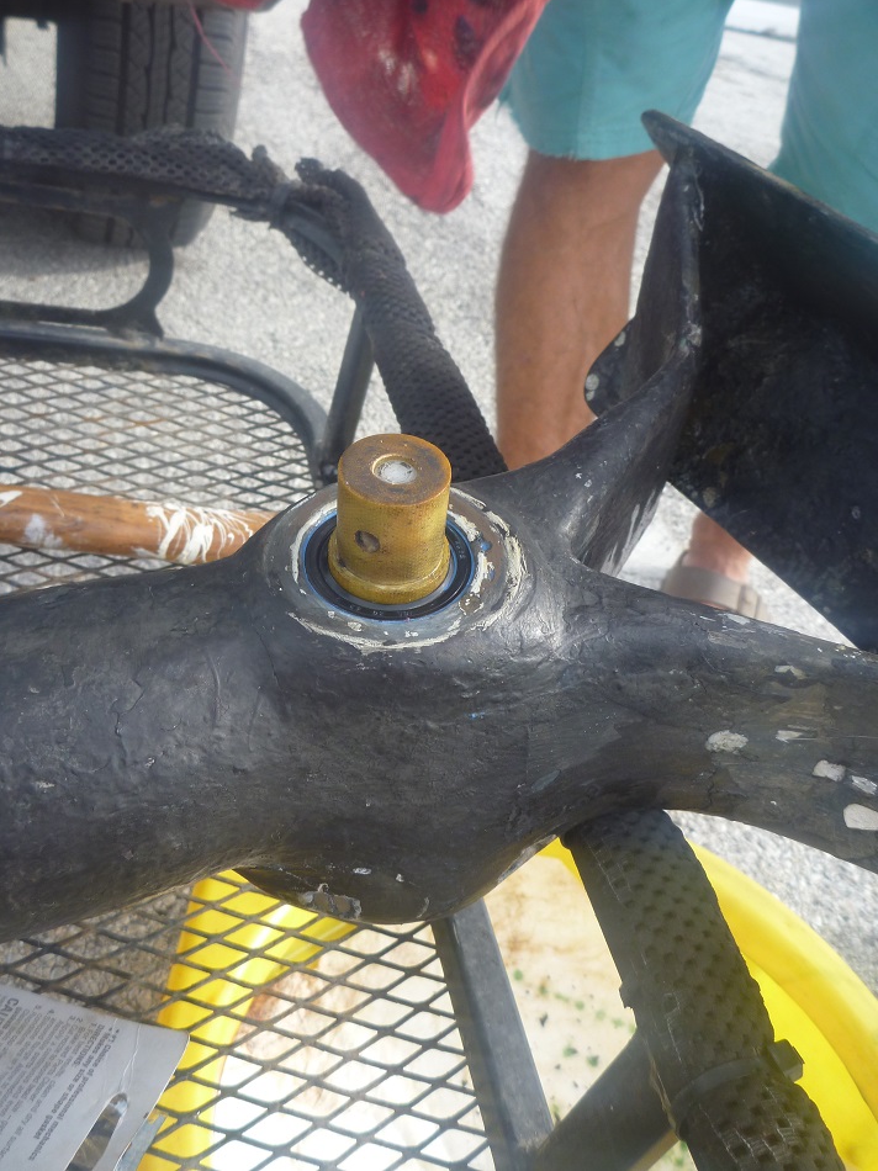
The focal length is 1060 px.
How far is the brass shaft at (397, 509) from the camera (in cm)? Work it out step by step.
Edges: (390, 433), (390, 605)
Physical size ≈ 4.5 cm
Size in pixels = 605 - 433 = 172 px
Distance from the camera = focal length * physical size / size in pixels = 1060 * 4.5 / 172 = 27.7 cm
